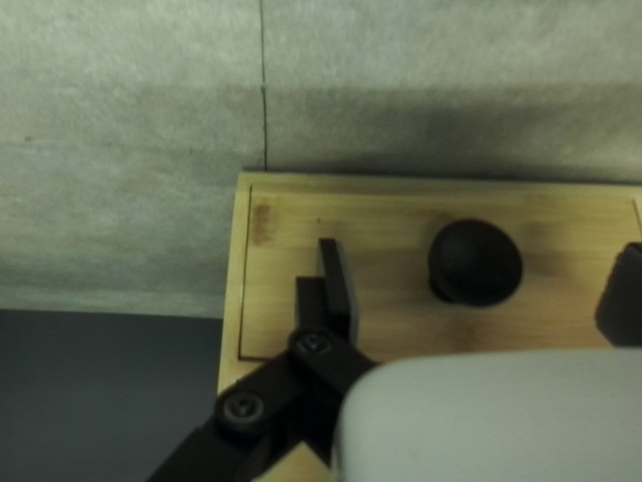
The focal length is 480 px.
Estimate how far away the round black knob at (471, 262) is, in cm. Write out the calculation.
Real size ≈ 2.9 cm
Opposite edges: (428, 262), (521, 262)
Apparent size = 521 - 428 = 93 px
Distance = focal length · real size / apparent size = 480 · 2.9 / 93 = 15.0 cm
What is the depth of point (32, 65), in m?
0.151
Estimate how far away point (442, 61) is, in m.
0.141
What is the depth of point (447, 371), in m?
0.078
